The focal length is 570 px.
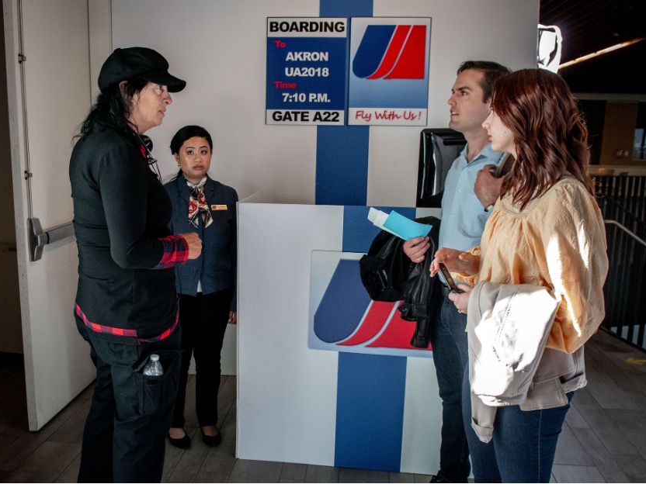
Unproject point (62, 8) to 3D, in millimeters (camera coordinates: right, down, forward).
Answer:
(-1395, -1249, 3011)

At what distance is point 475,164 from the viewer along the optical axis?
2.00 metres

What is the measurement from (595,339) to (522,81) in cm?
409

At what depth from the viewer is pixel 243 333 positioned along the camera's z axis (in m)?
2.55

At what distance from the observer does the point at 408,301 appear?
7.13 feet

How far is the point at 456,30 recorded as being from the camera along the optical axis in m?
3.36

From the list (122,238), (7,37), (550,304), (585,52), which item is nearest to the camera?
(550,304)

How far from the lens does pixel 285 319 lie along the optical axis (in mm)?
2520

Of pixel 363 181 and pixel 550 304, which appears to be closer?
pixel 550 304

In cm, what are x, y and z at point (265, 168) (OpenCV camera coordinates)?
(-36, -46, 359)

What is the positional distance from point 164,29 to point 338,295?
2121mm

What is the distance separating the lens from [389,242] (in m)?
2.19

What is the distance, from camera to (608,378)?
12.9 feet

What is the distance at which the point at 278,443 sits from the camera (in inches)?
103

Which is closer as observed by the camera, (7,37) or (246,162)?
(7,37)

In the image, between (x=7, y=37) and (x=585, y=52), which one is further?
(x=585, y=52)

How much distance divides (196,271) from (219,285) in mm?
141

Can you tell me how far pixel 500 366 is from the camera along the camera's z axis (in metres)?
1.34

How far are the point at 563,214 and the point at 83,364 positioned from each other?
9.52 ft

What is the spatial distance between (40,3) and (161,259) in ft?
5.93

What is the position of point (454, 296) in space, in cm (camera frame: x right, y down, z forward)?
(36, 15, 157)

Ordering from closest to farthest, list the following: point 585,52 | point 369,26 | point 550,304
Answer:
point 550,304, point 369,26, point 585,52

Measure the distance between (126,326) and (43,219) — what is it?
1393mm
